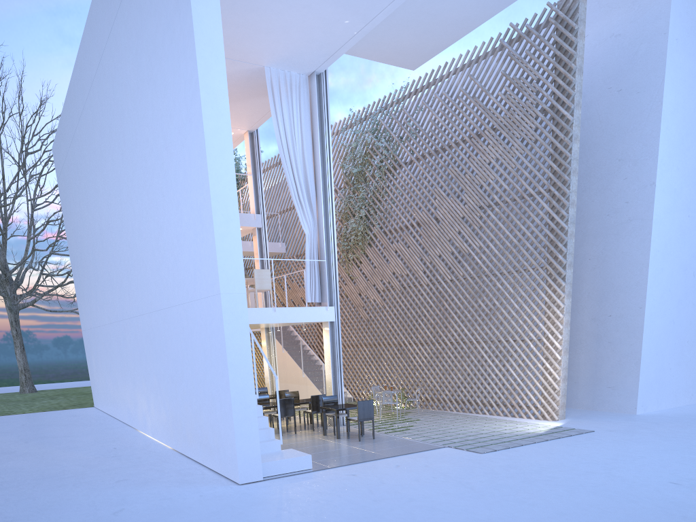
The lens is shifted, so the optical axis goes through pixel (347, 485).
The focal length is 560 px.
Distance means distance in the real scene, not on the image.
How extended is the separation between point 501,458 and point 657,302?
11.1 feet

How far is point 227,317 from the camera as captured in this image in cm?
396

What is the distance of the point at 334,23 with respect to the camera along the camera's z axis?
4955 mm

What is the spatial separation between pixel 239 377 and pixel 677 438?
402cm

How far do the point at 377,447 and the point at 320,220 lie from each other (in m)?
2.78

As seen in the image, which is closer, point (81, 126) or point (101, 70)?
point (101, 70)

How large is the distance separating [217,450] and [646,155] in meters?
5.57

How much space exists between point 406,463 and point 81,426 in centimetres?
545

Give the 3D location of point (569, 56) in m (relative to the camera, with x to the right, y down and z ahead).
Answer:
(2.21, -4.29, 5.59)

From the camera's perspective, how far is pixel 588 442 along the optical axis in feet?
17.1

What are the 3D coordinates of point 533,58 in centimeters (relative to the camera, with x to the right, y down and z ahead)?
(192, -442, 578)

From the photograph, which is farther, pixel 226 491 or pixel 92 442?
pixel 92 442

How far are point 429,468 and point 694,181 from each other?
5.01 m

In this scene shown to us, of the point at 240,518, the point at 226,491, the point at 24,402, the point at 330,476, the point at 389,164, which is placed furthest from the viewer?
the point at 24,402

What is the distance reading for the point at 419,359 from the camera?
7.92 m

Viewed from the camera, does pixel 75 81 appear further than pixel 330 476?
Yes

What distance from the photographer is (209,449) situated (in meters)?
4.78

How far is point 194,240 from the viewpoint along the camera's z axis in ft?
13.7

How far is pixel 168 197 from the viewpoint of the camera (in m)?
4.53

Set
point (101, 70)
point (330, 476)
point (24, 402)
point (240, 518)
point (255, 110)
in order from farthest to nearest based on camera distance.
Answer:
point (24, 402) > point (255, 110) > point (101, 70) > point (330, 476) > point (240, 518)

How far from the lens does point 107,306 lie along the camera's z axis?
7.66m

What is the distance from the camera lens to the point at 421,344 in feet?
25.8

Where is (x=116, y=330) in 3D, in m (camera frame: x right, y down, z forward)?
(-3.06, -2.05, 7.38)
